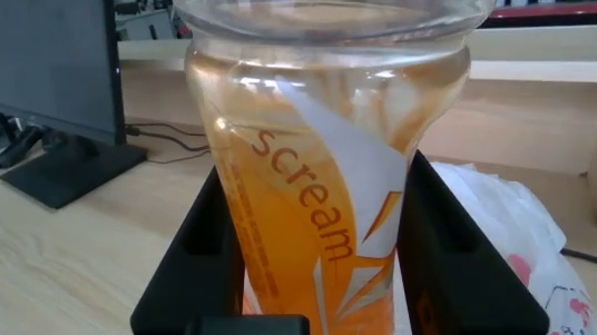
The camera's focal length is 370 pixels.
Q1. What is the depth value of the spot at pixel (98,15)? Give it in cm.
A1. 39.9

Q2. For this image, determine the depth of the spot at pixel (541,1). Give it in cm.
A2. 148.1

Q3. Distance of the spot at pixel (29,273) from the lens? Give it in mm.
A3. 389

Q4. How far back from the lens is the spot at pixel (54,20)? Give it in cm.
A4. 43.4

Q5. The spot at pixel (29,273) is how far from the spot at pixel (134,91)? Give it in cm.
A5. 44.0

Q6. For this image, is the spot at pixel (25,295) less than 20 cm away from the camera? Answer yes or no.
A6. No

